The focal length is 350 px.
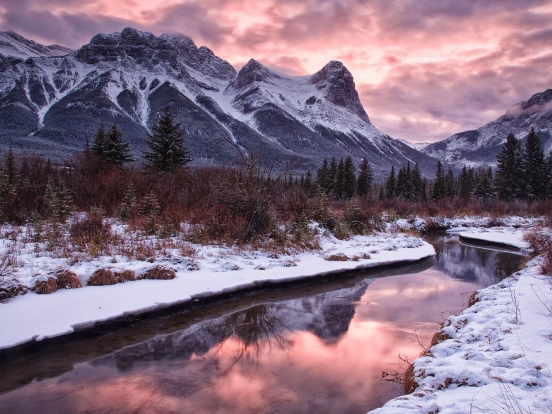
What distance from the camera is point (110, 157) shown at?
74.2 feet

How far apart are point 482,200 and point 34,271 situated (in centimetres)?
4330

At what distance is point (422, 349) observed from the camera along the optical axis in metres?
5.88

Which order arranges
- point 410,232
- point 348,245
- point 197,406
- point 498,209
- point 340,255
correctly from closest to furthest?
point 197,406 → point 340,255 → point 348,245 → point 410,232 → point 498,209

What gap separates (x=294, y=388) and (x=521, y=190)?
51.2 meters

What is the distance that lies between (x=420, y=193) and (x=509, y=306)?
5716cm

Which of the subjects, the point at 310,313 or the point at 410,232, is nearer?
the point at 310,313

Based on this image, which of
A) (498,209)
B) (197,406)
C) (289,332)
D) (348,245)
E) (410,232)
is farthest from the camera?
(498,209)

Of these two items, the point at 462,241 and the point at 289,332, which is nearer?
the point at 289,332

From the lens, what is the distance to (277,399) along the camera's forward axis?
4.49m

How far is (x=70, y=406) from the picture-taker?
4.34 metres

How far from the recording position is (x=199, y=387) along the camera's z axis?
4780 mm

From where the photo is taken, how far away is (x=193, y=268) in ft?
32.0

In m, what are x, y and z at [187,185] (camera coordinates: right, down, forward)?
(-4.29, -1.05, 17.13)

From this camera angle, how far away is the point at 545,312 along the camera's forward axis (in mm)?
5245

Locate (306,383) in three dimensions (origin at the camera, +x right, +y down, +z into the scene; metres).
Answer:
(0.44, 2.52, 4.92)

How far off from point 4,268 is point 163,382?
4.46 m

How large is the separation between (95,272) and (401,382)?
6824 millimetres

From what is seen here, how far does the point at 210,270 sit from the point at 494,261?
12.6 metres

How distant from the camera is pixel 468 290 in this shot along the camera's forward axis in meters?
10.3

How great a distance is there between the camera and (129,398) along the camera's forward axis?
178 inches

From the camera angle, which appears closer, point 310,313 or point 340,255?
point 310,313

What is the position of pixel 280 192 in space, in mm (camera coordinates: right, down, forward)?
(247, -646, 16066)
